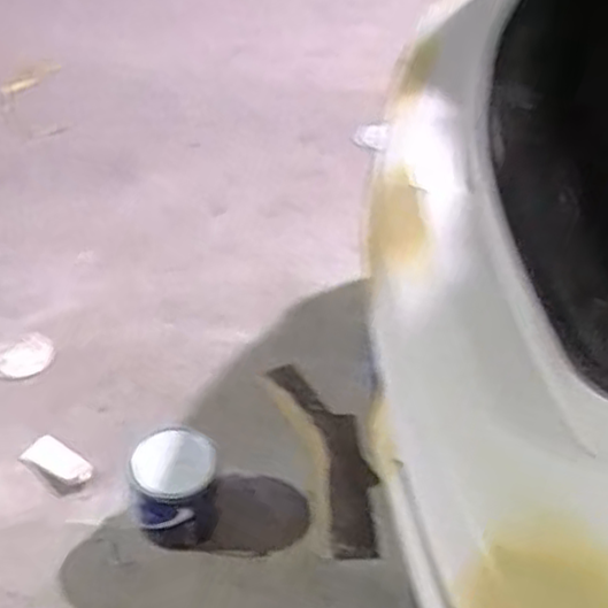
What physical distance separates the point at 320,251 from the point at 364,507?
0.638m

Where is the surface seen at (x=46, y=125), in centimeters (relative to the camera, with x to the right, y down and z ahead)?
(-60.7, -41.9, 199.0)

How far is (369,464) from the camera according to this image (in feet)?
4.967

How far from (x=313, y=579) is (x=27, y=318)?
765 mm

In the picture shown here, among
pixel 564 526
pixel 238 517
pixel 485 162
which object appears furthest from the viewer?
pixel 238 517

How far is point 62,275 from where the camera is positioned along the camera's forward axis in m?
1.765

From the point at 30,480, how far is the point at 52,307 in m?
0.415

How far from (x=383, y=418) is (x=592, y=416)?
27.4cm

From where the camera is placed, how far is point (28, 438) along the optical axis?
5.052 feet

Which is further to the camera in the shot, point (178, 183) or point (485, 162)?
point (178, 183)

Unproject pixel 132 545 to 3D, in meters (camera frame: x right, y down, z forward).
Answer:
(-0.280, 0.395, 1.351)

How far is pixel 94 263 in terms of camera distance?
1.807 meters

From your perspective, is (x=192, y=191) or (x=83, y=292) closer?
(x=83, y=292)

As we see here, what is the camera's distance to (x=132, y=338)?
1.697 meters

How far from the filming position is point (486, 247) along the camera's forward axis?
0.921 m

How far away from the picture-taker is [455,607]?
82.8cm

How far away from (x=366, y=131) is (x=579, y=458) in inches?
52.67

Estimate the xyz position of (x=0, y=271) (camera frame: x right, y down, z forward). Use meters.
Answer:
(-0.628, -0.067, 1.727)

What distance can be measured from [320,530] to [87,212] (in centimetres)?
89.3

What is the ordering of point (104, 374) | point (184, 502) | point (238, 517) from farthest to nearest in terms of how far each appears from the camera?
point (104, 374) → point (238, 517) → point (184, 502)

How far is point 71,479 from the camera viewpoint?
1418 mm

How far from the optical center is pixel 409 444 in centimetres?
95.9

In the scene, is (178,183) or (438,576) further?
(178,183)
